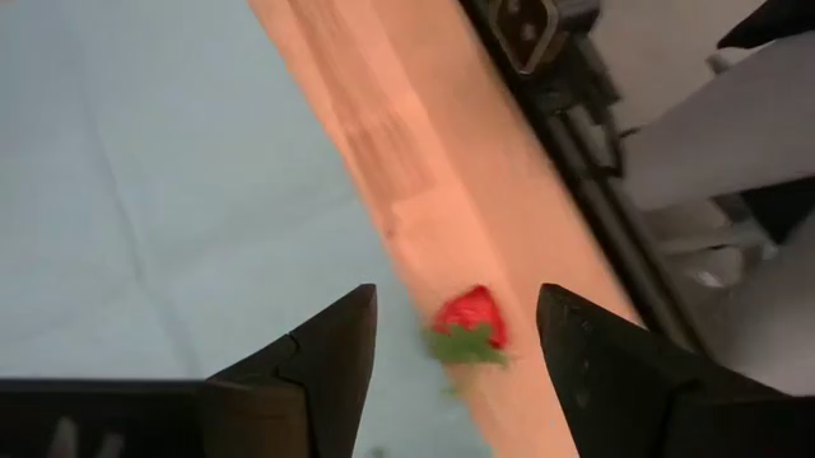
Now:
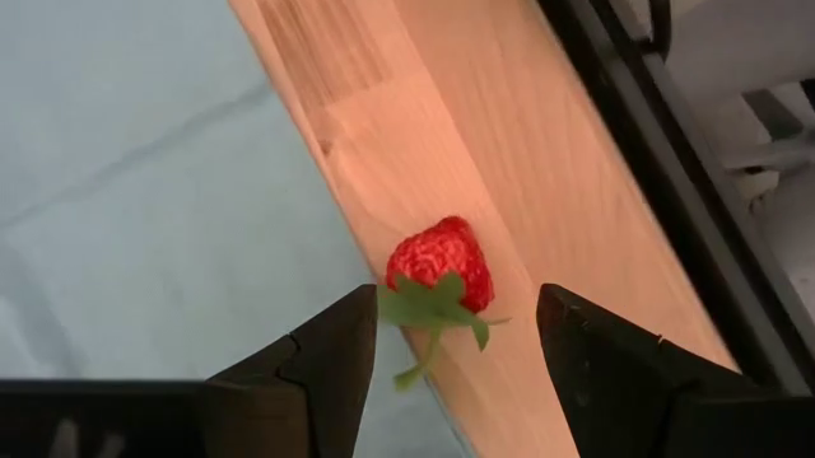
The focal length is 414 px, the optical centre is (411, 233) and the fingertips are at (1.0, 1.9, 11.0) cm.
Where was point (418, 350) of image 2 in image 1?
[454, 378]
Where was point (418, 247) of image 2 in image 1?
[456, 305]
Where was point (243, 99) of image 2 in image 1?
[335, 200]
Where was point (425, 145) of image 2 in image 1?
[460, 234]
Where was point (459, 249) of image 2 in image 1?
[485, 307]
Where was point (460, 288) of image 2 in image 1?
[488, 332]
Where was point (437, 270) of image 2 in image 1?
[470, 319]
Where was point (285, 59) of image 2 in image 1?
[363, 171]
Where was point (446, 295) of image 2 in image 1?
[477, 336]
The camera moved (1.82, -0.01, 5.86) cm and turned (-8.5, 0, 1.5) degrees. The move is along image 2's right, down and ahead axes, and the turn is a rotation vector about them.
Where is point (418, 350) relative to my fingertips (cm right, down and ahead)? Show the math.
Same point in image 1: (454, 378)
Lens distortion: small
With the camera's turn undone = (454, 378) rotated by (8.5, 0, -1.5) degrees = (455, 311)
Disparity in y = 311 - 350 = -39 px
Pixels from centre = 311 - 233 = 78 px
Depth = (focal length * move down - pixels from centre * move ahead) / disparity = (414 * (-0.01) - 78 * 5.86) / (-39) = (-4.14 - 457.08) / (-39) = -461.22 / (-39) = 11.8 cm
Right of the camera = (x - centre x) * depth / focal length = (418 - 411) * 11.8 / 414 = 0.2 cm
Down from the camera = (y - centre y) * depth / focal length = (350 - 233) * 11.8 / 414 = 3.3 cm
From the fingertips = (right, down, depth) - fingertips = (0.2, 3.3, 11.8) - (1.0, 1.9, 11.0) = (-0.8, 1.4, 0.8) cm
Between the fingers? maybe
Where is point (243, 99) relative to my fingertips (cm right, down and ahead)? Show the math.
Same point in image 1: (335, 200)
Lens distortion: small
With the camera's turn undone = (335, 200) rotated by (8.5, 0, -1.5) degrees = (332, 139)
Disparity in x = 332 - 243 = 89 px
Pixels from centre = 332 - 411 = -79 px
Depth = (focal length * move right - pixels from centre * move ahead) / disparity = (414 * 1.82 - (-79) * 5.86) / 89 = (753.48 - (-462.94)) / 89 = 1216.42 / 89 = 13.7 cm
Right of the camera = (x - centre x) * depth / focal length = (243 - 411) * 13.7 / 414 = -5.6 cm
Down from the camera = (y - centre y) * depth / focal length = (99 - 233) * 13.7 / 414 = -4.4 cm
From the fingertips = (right, down, depth) - fingertips = (-5.6, -4.4, 13.7) - (1.0, 1.9, 11.0) = (-6.6, -6.3, 2.7) cm
Between the fingers? no
